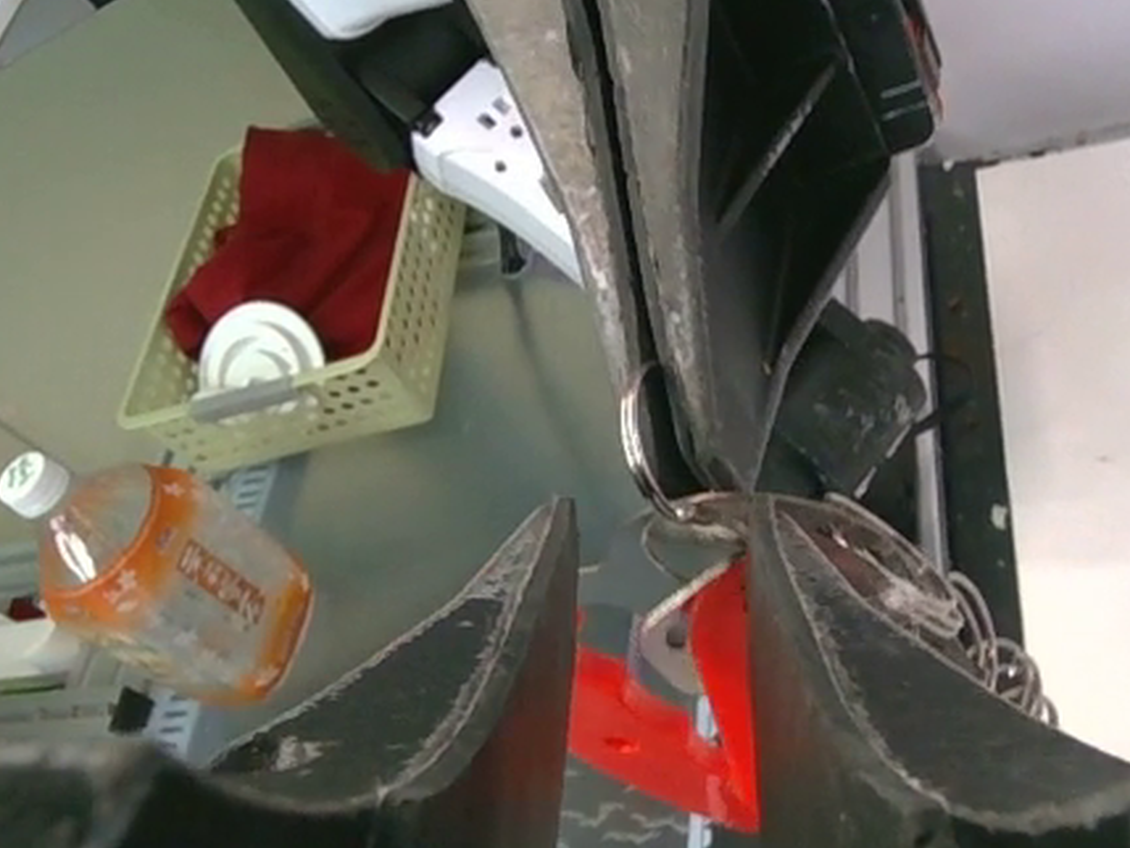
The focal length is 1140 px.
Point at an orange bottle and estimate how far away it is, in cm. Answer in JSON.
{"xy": [175, 585], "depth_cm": 60.9}
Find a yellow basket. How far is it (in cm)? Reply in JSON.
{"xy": [370, 393], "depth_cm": 75.0}
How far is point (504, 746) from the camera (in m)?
0.08
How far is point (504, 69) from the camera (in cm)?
16.3
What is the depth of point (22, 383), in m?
1.45
